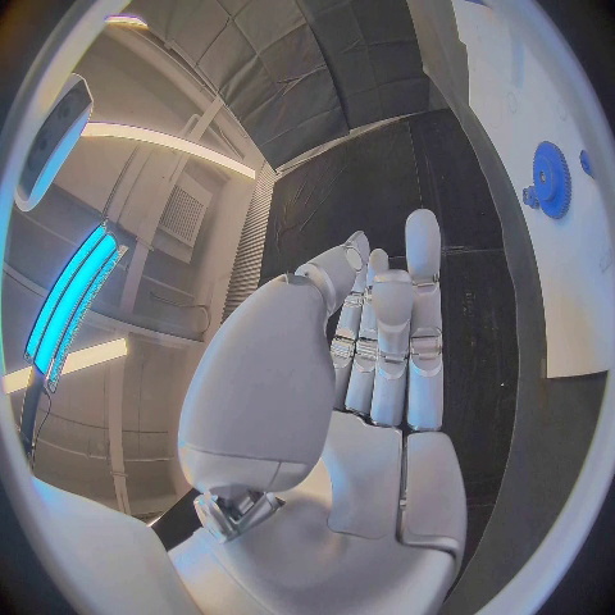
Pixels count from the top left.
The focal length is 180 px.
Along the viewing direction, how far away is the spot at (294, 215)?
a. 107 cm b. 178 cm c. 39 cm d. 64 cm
a
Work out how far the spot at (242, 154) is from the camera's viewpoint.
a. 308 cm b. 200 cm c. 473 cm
b
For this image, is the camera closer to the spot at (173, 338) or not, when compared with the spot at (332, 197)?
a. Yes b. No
b
